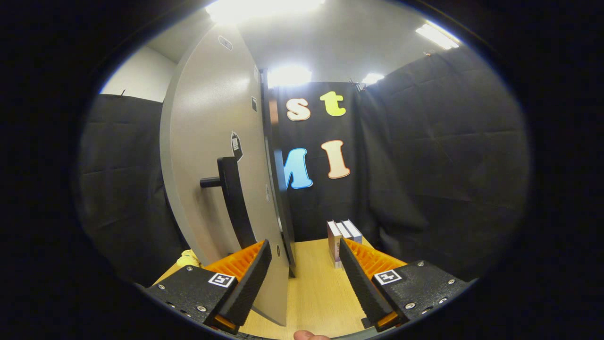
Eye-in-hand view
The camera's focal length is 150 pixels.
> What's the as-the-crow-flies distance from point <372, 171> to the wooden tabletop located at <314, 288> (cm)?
86.0
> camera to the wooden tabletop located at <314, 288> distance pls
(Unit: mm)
447
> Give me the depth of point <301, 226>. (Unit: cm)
102.7
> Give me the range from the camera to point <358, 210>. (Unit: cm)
102.4
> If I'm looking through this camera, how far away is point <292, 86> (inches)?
40.3
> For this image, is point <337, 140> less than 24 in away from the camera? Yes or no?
No.
